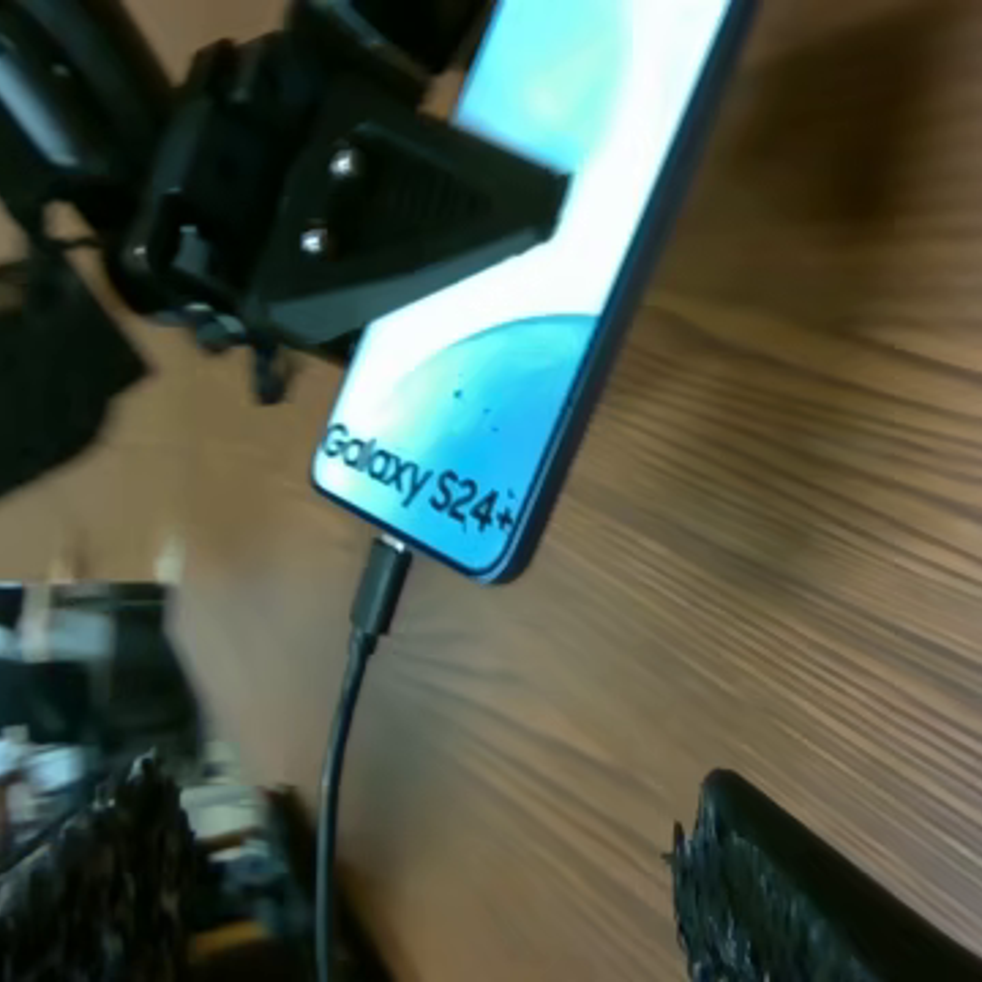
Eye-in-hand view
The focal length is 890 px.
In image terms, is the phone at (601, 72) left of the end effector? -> No
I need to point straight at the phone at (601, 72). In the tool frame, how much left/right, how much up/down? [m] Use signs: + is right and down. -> 0.030, -0.073
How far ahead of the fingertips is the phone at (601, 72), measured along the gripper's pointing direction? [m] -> 0.126
